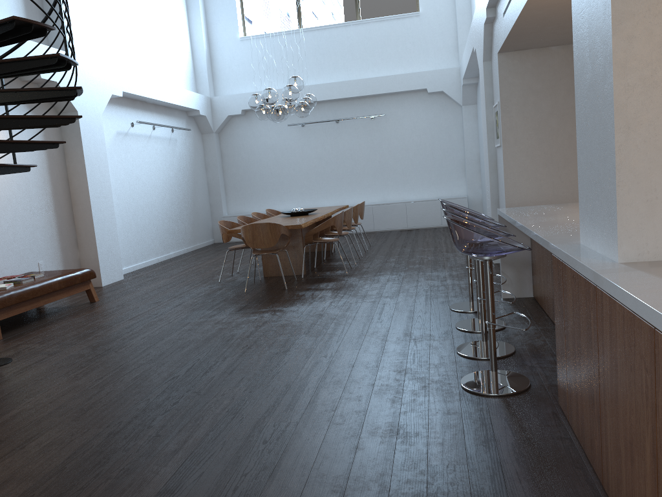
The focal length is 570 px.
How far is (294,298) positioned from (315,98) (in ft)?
12.4

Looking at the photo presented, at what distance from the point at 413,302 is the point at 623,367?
3.79 metres

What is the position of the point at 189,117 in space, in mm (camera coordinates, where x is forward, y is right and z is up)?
(12639, -3128, 2886)

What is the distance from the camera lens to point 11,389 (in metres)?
4.09

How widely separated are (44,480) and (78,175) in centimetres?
641

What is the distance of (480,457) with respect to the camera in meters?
2.56

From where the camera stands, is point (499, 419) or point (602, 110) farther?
point (499, 419)

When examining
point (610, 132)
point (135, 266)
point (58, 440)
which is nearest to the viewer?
point (610, 132)

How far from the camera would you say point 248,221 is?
900 cm

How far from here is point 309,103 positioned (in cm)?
854

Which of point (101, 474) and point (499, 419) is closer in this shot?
point (101, 474)

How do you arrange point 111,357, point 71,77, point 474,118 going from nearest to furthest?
point 111,357 < point 71,77 < point 474,118

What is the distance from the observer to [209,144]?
43.6ft

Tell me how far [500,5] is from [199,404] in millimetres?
4967

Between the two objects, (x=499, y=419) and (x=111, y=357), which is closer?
(x=499, y=419)

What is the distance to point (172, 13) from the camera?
12.2 meters

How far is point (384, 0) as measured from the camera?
42.0ft

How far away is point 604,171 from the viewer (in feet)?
7.74

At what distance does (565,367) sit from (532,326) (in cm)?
175

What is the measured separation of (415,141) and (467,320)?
854 cm

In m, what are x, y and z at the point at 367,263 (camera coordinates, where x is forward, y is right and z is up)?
(8.43, 0.54, -0.21)

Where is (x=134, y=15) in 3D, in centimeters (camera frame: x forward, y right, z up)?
(1054, -362, 427)

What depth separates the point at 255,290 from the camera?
7081 mm
